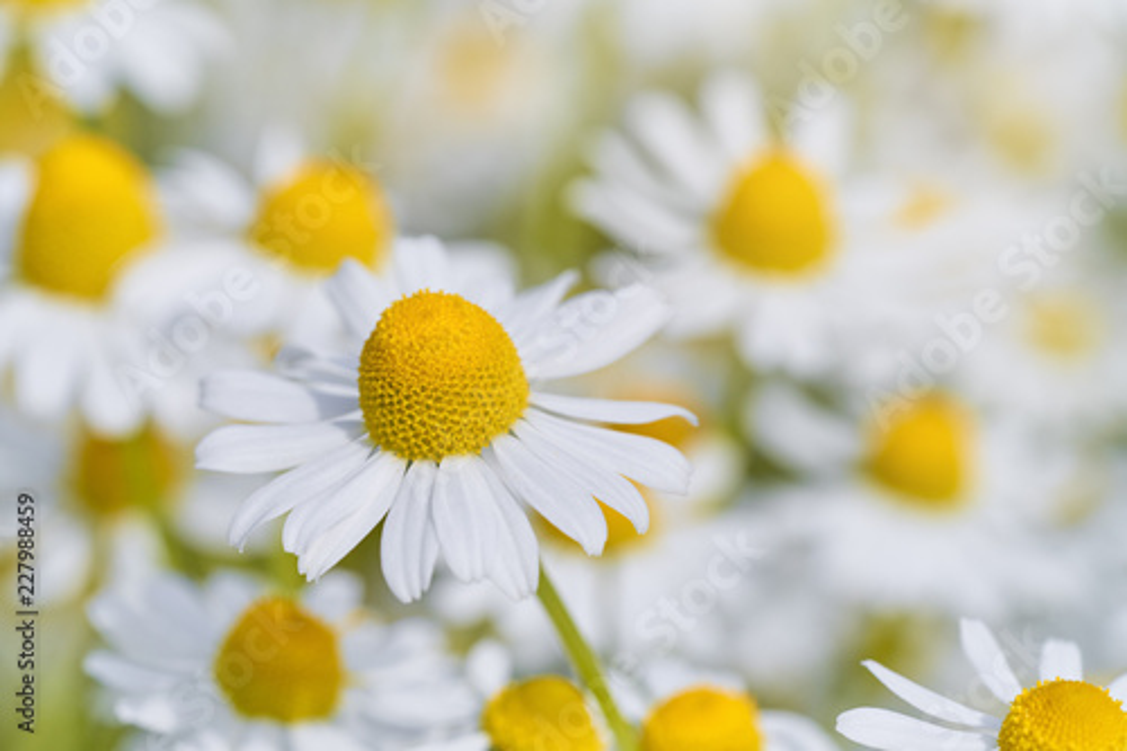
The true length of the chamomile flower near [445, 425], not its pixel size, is 2.3 cm.
